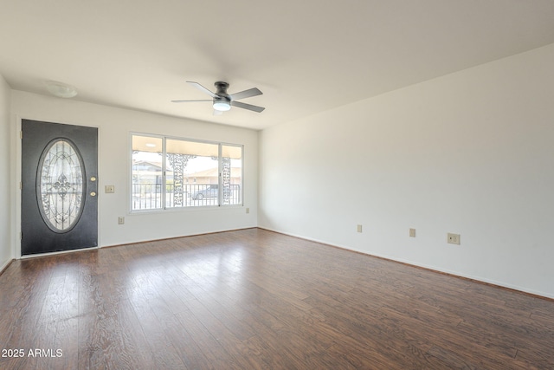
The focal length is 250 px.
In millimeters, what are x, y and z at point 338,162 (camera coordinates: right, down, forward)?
(1109, -403, 4398)

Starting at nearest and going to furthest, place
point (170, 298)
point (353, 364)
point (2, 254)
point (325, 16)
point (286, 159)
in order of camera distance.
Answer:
1. point (353, 364)
2. point (325, 16)
3. point (170, 298)
4. point (2, 254)
5. point (286, 159)

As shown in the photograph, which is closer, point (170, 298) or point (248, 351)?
point (248, 351)

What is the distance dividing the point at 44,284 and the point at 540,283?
525 centimetres

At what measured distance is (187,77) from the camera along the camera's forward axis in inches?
124

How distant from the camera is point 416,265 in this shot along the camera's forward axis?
11.1 ft

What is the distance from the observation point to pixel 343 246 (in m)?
4.29

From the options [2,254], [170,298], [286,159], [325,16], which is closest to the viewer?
[325,16]

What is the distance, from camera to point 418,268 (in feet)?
10.9

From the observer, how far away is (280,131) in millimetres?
5641

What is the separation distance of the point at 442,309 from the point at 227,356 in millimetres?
1931

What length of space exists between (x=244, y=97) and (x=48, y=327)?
9.39 feet

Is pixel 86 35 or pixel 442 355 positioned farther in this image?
pixel 86 35

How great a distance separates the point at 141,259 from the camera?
3.63 meters

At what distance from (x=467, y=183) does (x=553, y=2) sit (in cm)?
176

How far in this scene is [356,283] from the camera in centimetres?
279

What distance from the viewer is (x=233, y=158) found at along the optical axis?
5.95 m

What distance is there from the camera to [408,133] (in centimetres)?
348

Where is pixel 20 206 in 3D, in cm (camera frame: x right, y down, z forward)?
(-378, 32, 361)

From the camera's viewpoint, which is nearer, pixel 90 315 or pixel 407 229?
pixel 90 315

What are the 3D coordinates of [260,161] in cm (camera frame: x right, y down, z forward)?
(-43, -60, 627)

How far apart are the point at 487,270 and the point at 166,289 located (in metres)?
3.59

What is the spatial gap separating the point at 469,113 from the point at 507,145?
0.54 metres
